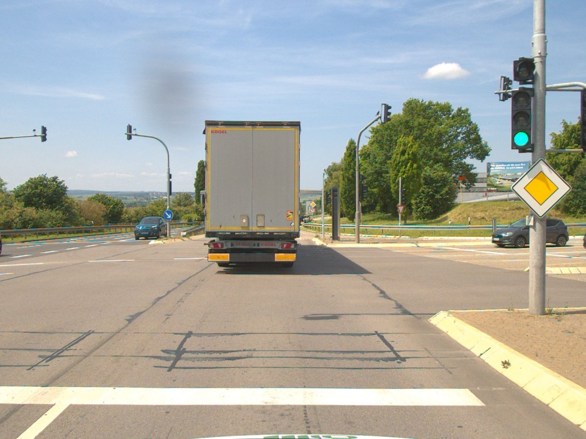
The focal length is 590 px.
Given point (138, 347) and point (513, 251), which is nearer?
point (138, 347)

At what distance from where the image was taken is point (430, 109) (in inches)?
2752

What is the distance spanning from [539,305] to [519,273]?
693cm

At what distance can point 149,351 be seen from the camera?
22.3 ft

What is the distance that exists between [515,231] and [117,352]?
2728cm

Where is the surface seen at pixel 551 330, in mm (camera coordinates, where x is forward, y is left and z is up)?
(7521, -3248, -1333)

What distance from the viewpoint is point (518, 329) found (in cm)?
756

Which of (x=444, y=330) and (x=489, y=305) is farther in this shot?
(x=489, y=305)

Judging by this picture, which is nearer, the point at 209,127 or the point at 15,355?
the point at 15,355

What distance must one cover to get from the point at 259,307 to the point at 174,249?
18414 mm

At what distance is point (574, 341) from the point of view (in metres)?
6.87

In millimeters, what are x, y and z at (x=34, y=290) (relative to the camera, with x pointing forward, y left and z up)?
(12345, 5439, -1428)

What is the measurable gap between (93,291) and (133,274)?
12.3 ft

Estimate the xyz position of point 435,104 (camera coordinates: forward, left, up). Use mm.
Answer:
(69627, -16656, 12923)

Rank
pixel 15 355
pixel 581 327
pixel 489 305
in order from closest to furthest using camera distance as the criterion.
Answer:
pixel 15 355, pixel 581 327, pixel 489 305

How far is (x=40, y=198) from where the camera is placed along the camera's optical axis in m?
55.9

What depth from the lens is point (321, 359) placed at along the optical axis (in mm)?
6486

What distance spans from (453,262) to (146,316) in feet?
48.6

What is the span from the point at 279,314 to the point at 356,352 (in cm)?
283

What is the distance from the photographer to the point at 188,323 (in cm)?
868

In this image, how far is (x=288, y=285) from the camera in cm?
1352

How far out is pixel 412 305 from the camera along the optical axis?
10672mm

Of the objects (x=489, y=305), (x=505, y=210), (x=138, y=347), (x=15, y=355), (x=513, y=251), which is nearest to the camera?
(x=15, y=355)
